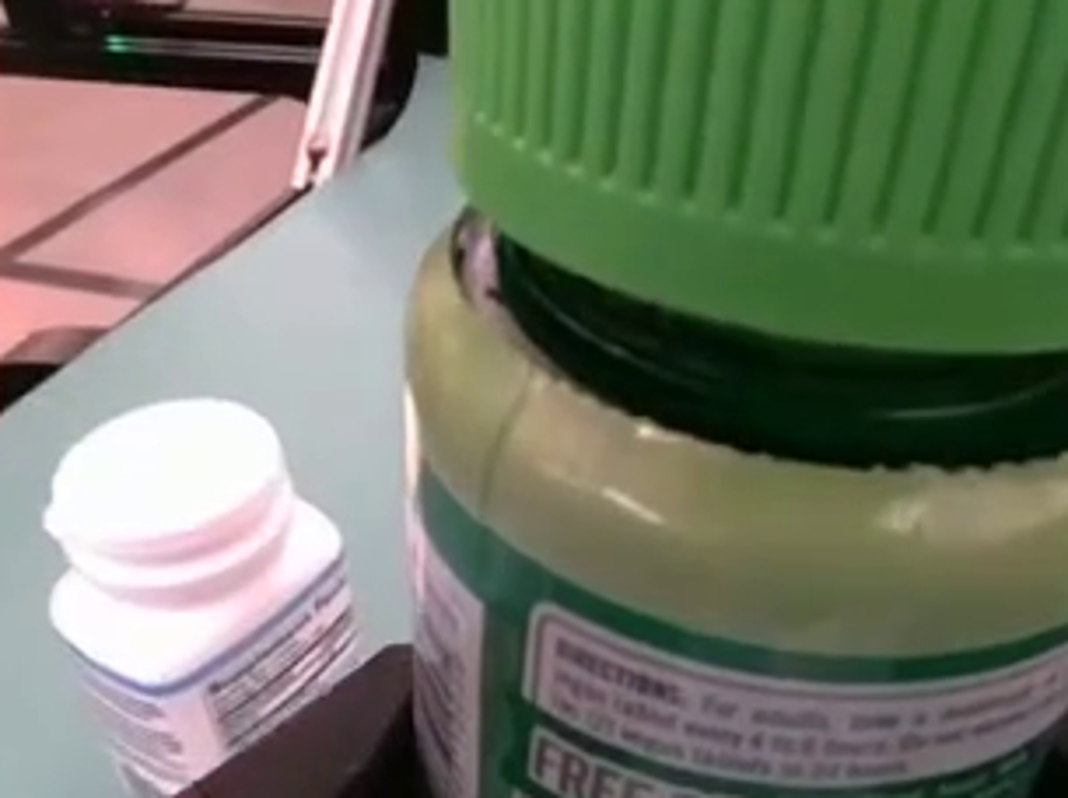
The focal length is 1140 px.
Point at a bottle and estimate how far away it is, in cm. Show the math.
Pixel: (201, 607)
Opposite edges: (68, 641), (329, 522)
Size in the image = √((329 − 68)² + (641 − 522)²) = 287 px
Physical size ≈ 5.0 cm
Depth = focal length × physical size / size in the image = 1140 × 5.0 / 287 = 19.9 cm
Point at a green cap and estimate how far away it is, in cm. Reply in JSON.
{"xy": [880, 96], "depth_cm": 4.5}
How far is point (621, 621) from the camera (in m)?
0.061
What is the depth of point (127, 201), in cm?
235.1
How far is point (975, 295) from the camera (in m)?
0.049
